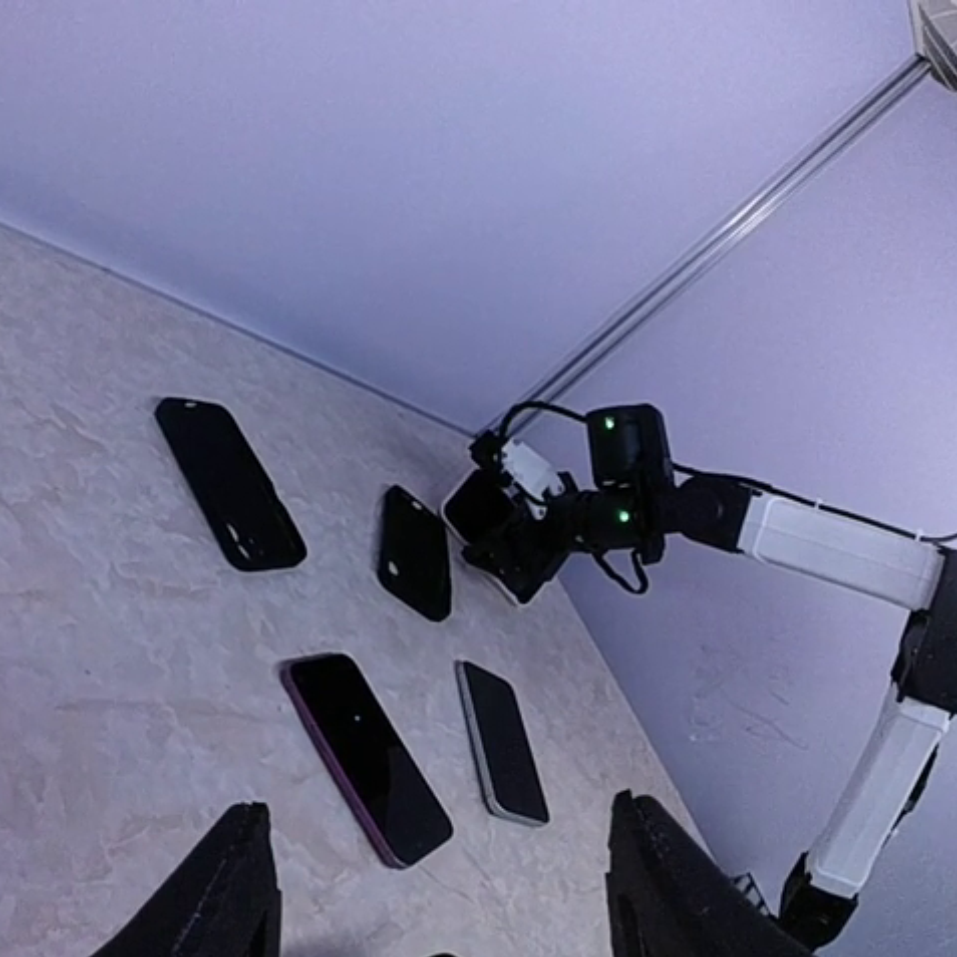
1. Are my fingertips within 20 cm of the phone seen at 406,823?
No.
